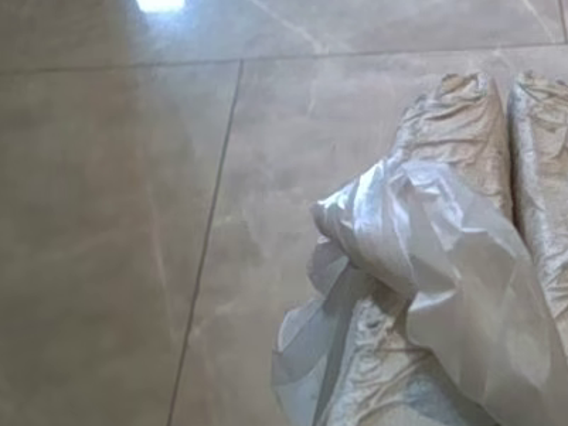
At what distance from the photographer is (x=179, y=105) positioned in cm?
114.7

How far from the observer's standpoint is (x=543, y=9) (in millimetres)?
1159

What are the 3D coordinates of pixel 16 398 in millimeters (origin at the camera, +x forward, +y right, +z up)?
(910, -245, -172)

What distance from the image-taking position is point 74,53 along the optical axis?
1.253 metres

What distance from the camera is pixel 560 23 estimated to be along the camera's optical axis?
113.2cm

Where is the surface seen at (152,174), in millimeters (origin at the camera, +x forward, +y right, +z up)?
(1075, -147, 45)

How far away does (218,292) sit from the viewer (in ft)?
3.114

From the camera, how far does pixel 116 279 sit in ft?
3.221

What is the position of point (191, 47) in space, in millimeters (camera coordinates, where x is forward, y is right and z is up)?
(1222, -118, 219)

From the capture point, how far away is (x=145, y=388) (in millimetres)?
889

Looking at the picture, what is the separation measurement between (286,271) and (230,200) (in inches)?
4.98

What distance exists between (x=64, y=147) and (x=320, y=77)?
317mm

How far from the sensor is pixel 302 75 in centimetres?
114.6

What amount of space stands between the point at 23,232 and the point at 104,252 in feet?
0.340

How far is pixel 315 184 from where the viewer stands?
3.343ft
